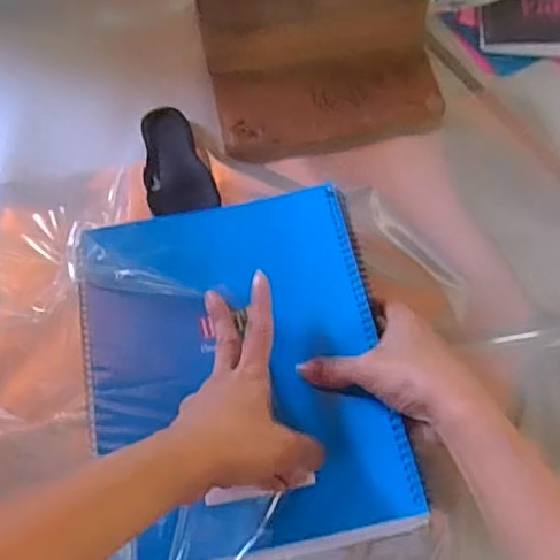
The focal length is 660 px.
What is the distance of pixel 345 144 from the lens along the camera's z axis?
1.970 feet

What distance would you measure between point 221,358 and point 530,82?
0.42m

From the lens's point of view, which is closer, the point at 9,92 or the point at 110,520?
the point at 110,520

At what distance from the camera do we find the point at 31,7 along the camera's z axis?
67.9 centimetres

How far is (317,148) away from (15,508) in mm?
414

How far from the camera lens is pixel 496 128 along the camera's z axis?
624 mm

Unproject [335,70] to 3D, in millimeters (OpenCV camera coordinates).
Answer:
(52, -199, 624)

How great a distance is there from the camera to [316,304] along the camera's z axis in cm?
47.9

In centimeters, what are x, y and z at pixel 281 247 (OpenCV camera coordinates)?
(0.1, -2.4, 49.7)

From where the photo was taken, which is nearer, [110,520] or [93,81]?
[110,520]

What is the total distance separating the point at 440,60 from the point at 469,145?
9.7cm

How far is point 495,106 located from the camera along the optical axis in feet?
2.08

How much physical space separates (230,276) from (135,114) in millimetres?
230

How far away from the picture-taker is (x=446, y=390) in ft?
1.27

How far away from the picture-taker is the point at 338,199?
20.42 inches

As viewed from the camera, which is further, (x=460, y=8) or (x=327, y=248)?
(x=460, y=8)

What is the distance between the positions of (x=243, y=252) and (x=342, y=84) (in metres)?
0.22

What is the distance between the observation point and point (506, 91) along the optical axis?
25.11 inches

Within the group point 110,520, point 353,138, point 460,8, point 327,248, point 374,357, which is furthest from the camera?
point 460,8

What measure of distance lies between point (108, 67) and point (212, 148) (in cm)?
15.4

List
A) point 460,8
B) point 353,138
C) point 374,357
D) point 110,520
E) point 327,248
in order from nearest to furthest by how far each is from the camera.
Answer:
point 110,520, point 374,357, point 327,248, point 353,138, point 460,8

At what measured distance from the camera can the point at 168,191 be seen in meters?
0.57

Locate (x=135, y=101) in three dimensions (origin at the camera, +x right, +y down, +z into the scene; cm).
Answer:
(-14.2, -17.4, 63.7)
